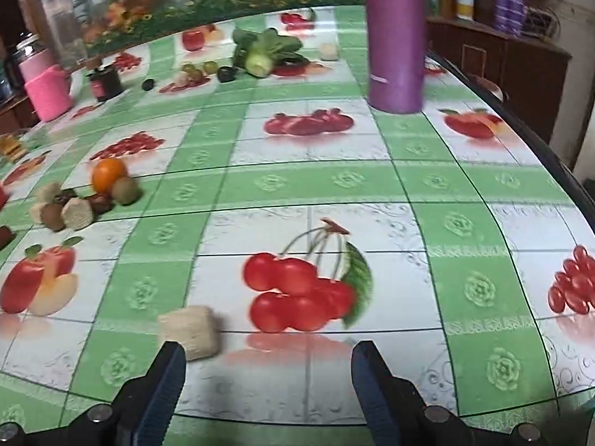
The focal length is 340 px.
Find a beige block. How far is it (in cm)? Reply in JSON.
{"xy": [191, 332], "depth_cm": 14.5}
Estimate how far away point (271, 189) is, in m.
0.241
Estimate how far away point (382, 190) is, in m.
0.223
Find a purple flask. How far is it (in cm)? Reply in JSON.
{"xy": [396, 12], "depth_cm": 22.9}
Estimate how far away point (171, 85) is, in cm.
49.3
